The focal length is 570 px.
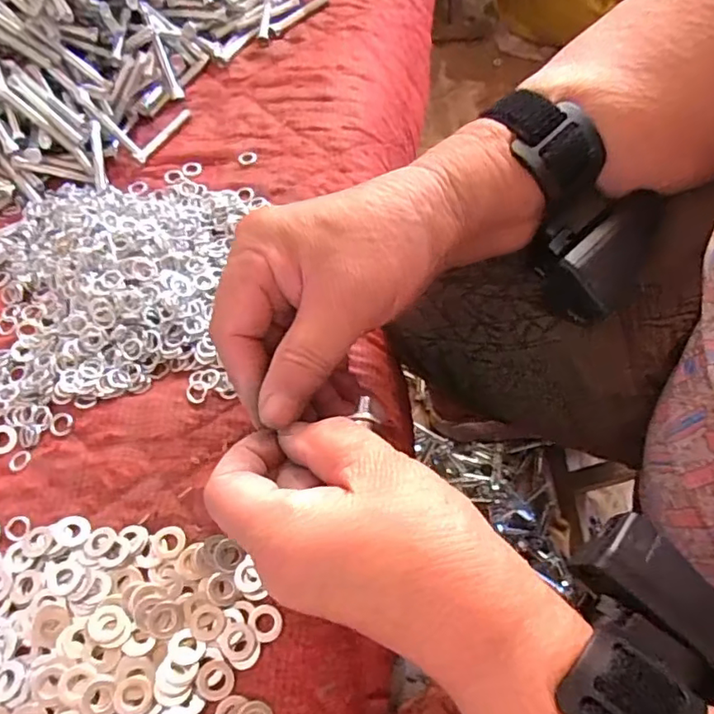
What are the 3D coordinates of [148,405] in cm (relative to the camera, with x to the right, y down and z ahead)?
(-11.0, 2.6, 29.5)

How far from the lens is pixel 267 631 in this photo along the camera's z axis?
24.3 cm

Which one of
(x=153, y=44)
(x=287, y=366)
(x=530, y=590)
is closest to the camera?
(x=530, y=590)

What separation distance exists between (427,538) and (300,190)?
26.0cm

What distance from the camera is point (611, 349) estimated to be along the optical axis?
12.03 inches

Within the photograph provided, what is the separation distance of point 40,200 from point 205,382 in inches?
7.28

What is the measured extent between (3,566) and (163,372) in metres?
0.121

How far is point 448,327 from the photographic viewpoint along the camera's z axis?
1.078 ft

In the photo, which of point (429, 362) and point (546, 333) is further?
point (429, 362)

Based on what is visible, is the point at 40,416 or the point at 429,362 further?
the point at 429,362

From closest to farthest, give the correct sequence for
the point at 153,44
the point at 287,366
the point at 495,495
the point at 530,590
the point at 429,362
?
the point at 530,590, the point at 287,366, the point at 429,362, the point at 153,44, the point at 495,495

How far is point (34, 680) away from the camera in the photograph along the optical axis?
0.737 ft

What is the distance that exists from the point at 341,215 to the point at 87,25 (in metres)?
0.298

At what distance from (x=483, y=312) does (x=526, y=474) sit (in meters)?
0.410

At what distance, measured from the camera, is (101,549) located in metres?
0.260

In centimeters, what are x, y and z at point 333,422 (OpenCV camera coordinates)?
(-0.9, 2.7, 22.8)

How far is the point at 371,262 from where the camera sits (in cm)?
22.9

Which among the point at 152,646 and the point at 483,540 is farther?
the point at 152,646

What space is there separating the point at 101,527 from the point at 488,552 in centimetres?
19.0

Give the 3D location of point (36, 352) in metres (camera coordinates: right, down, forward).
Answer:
(-0.178, -0.002, 0.312)

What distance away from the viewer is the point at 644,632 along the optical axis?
0.188m

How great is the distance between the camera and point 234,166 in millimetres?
390

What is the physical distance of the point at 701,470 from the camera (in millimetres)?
265
